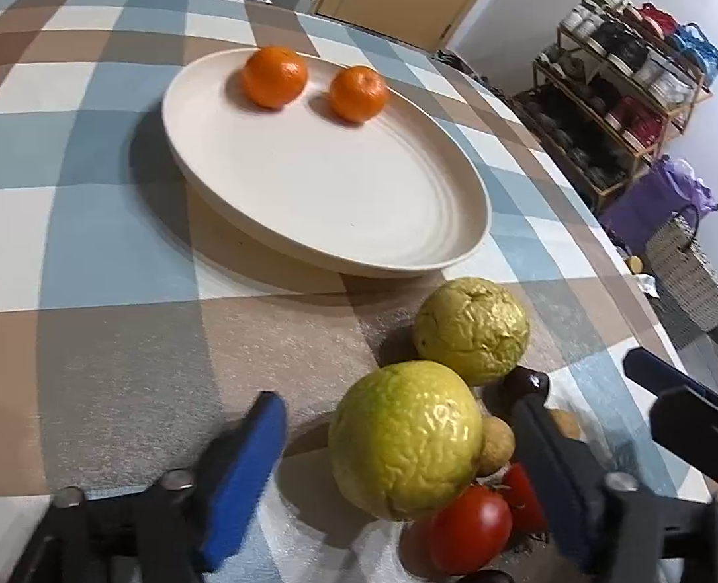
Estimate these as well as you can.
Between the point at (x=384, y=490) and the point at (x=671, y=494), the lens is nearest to the point at (x=384, y=490).
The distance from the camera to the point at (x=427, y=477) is ninety-eight millimetres.
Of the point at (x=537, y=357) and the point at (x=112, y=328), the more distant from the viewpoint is the point at (x=537, y=357).
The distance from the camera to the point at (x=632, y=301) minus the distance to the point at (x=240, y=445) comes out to two hundred fifty millimetres.
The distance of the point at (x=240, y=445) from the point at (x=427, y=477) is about forty-eight millimetres.
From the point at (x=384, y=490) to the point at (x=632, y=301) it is three hundred fifty-seven millimetres.
